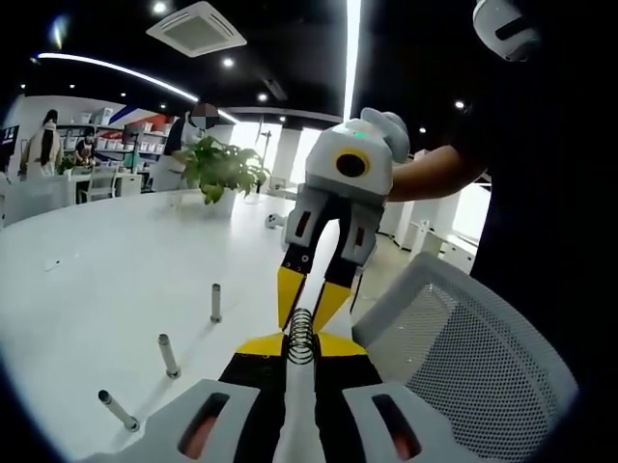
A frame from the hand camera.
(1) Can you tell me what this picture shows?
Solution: Hand-held grippers with yellow and black jaws are at work over a white table in a bright, open office, with people in the background.
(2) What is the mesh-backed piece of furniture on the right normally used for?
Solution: Sitting on
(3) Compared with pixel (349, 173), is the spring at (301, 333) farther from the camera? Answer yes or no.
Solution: no
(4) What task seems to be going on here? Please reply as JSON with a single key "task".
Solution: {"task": "handling a spring with two grippers"}
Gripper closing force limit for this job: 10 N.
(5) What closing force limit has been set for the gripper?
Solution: The gripper's closing force limit is 10 N.
